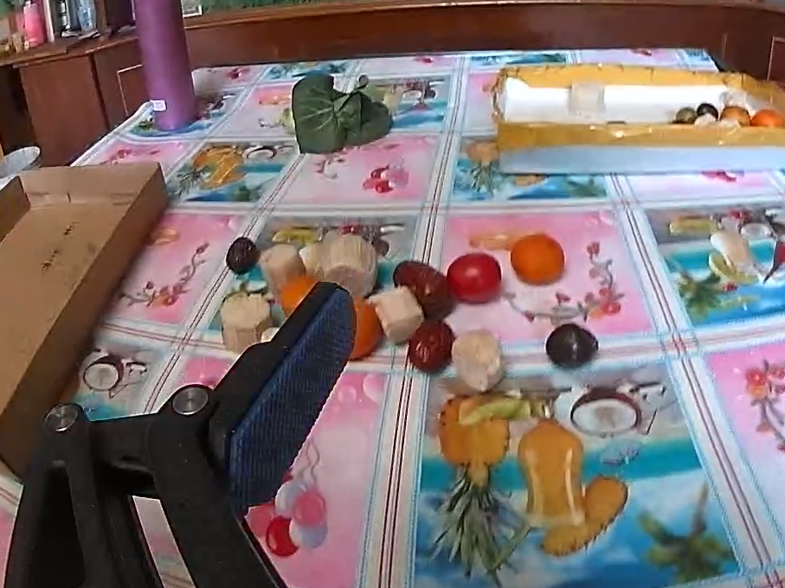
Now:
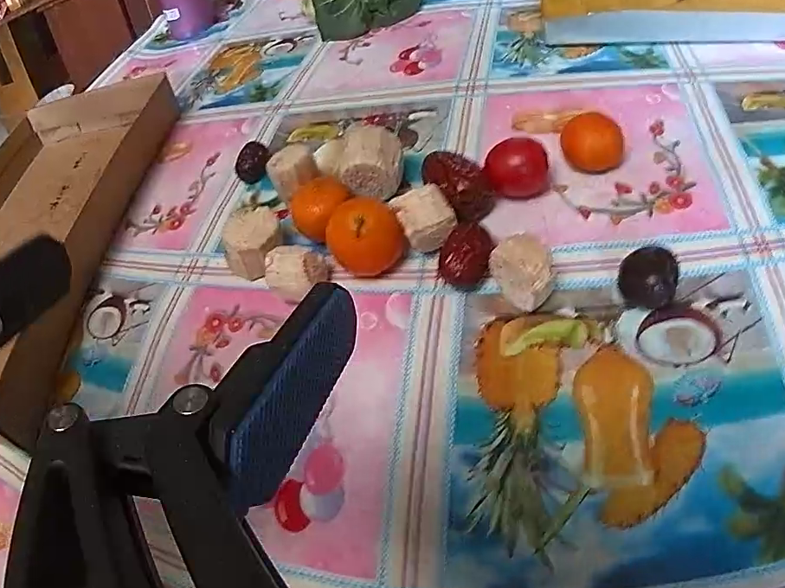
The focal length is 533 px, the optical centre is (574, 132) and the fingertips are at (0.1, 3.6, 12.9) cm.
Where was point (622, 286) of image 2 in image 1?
[559, 372]
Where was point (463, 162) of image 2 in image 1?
[429, 270]
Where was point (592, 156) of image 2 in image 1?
[536, 270]
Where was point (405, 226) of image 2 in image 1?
[381, 319]
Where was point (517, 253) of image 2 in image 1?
[474, 345]
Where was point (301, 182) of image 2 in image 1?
[290, 277]
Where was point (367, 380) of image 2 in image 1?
[347, 440]
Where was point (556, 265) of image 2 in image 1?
[506, 357]
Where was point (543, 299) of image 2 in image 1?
[494, 382]
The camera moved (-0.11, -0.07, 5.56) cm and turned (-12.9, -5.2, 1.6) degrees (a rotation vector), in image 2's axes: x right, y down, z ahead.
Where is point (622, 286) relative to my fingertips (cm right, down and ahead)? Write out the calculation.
In image 1: (559, 372)
Lens distortion: too large to triangulate
Estimated depth ≈ 20.6 cm
Right of the camera ≈ 1.9 cm
Down from the camera ≈ 6.2 cm
Offset = (right, down, depth) − fingertips = (1.9, 6.2, 20.6) − (0.1, 3.6, 12.9) = (1.8, 2.6, 7.7) cm
Between the fingers? no
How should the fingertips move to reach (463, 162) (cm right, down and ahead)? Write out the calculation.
In image 1: (429, 270)
Lens distortion: too large to triangulate
Estimated depth ≈ 25.6 cm
Right of the camera = (x − centre x) × depth / focal length = (463 − 574) × 25.6 / 533 = -5.3 cm
Down from the camera = (y − centre y) × depth / focal length = (162 − 132) × 25.6 / 533 = 1.4 cm
Offset = (right, down, depth) − fingertips = (-5.3, 1.4, 25.6) − (0.1, 3.6, 12.9) = (-5.4, -2.2, 12.7) cm
Between the fingers? no
